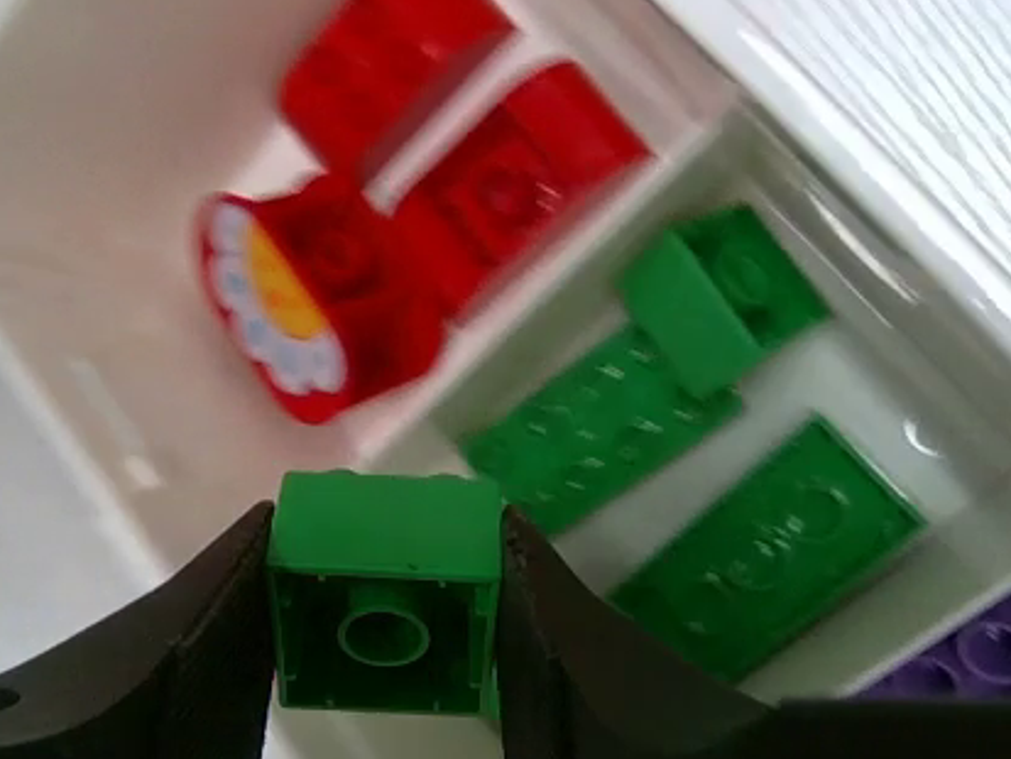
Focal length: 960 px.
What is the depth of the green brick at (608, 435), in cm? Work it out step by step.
Actual size ≈ 3.1 cm
Edges: (563, 372), (640, 480)
Apparent size = √((640 - 563)² + (480 - 372)²) = 133 px
Distance from the camera = focal length × actual size / apparent size = 960 × 3.1 / 133 = 22.4 cm
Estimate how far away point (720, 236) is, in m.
0.204
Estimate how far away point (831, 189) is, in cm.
13.8
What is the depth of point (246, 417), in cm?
24.4
